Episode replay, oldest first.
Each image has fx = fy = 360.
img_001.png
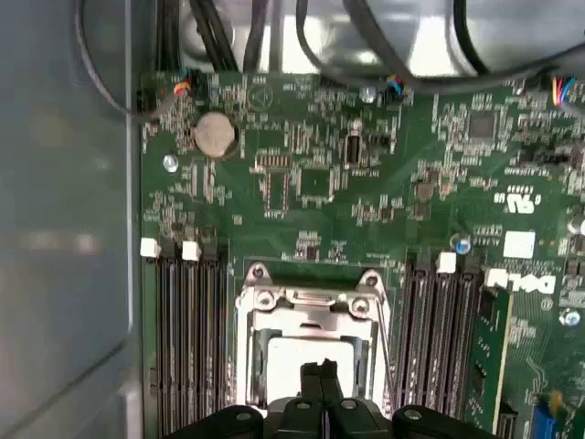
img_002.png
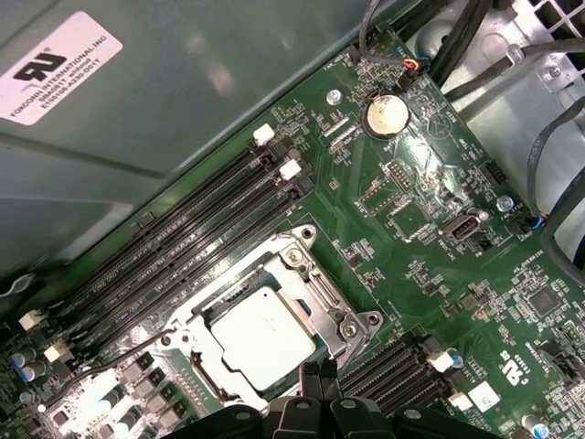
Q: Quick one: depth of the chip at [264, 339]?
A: 7.1 inches
